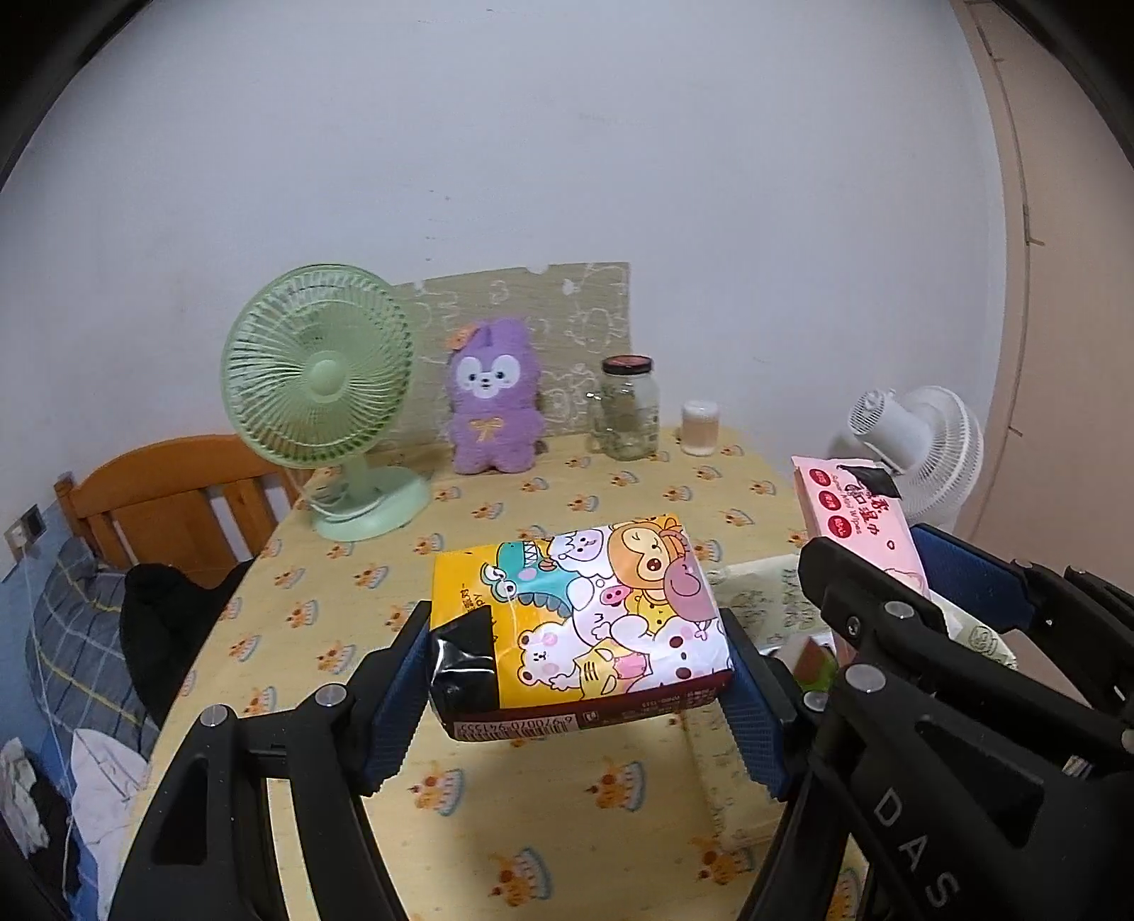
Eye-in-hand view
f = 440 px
Suppose the robot picks up the green desk fan, then the cartoon-printed tissue pack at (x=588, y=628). Which way does its hand move between the picks, left or right?
right
If this scene were split into depth-ordered layers for compositing, would the layer for the purple plush toy sit below the layer for the green desk fan?
yes
Under the convention that brightness falls off with distance from the lens in a depth image, which object shows up more dimly, the cartoon-printed tissue pack or the purple plush toy?
the purple plush toy
To slide the green desk fan to the nearest side edge of the photo, which way should it move, right or left?
left
Does reaching the green desk fan with the camera take a longer move than reaching the cartoon-printed tissue pack?
yes
In top-left-origin pixel coordinates, would checking whether the y of the green desk fan is below the y of the cartoon-printed tissue pack numerically return true?
yes
